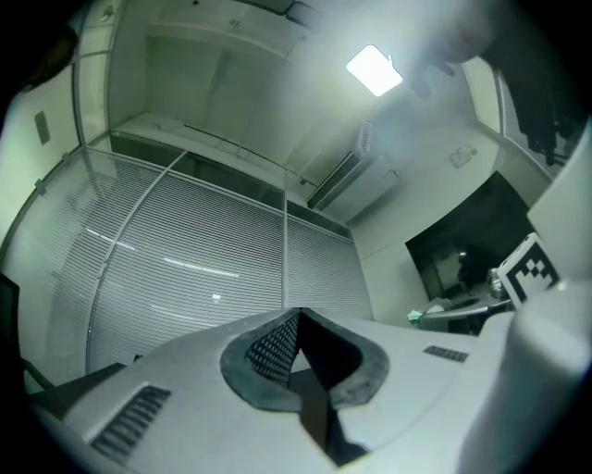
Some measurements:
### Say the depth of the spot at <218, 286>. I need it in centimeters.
83.9

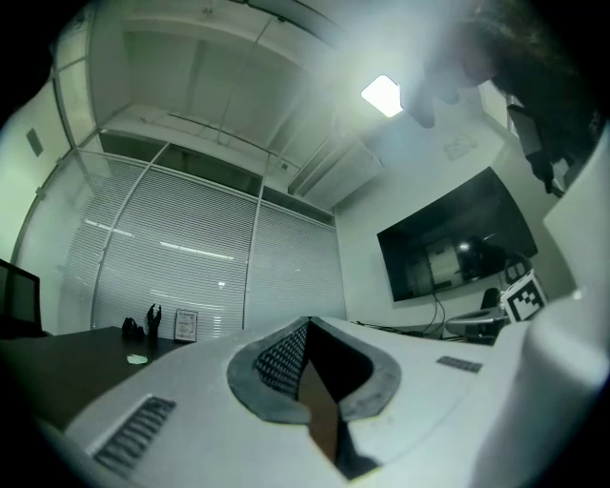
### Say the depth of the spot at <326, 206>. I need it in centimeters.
232.5

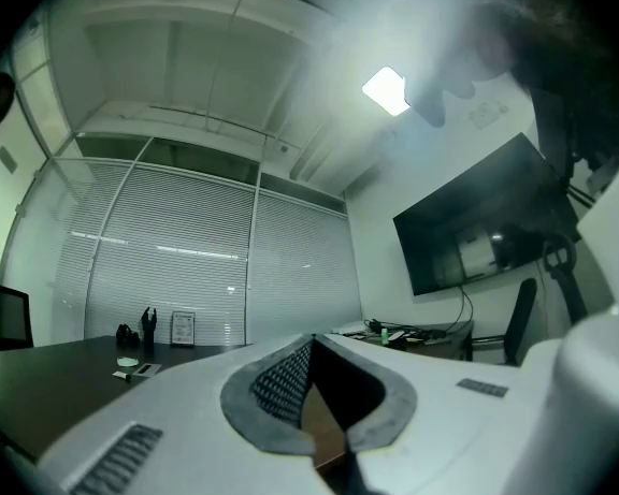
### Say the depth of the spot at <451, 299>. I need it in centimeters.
102.2

